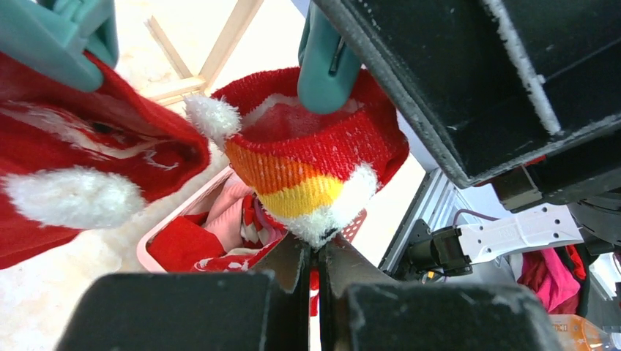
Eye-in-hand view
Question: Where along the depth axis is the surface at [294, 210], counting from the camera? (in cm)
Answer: 9.1 cm

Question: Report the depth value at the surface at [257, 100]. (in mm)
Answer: 100 mm

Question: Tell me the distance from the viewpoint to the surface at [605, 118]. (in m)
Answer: 0.067 m

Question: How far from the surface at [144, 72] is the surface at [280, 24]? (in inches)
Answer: 13.6 in

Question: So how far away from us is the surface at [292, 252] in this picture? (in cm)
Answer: 9.2 cm

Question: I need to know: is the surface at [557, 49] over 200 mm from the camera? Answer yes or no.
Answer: no

